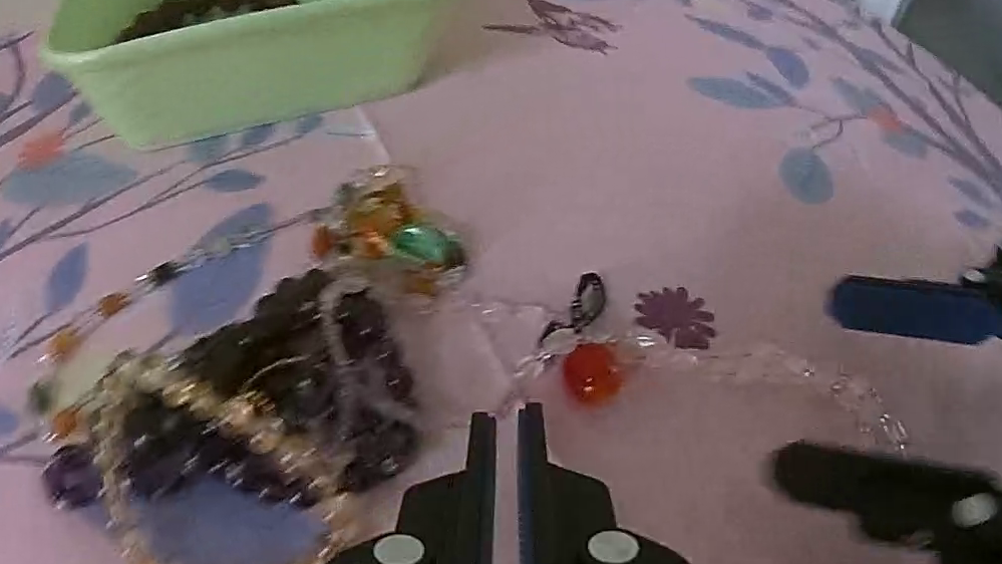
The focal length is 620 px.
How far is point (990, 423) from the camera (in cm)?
17.1
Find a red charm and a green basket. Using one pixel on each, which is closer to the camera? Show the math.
Red charm: at (591, 370), depth ≈ 16.0 cm
Green basket: at (285, 62), depth ≈ 20.6 cm
Comparison: 16.0 < 20.6
Closer: red charm
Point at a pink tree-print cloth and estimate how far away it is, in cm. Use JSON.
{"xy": [658, 107], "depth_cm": 26.8}
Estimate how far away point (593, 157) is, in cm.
23.6
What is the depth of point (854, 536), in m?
0.142
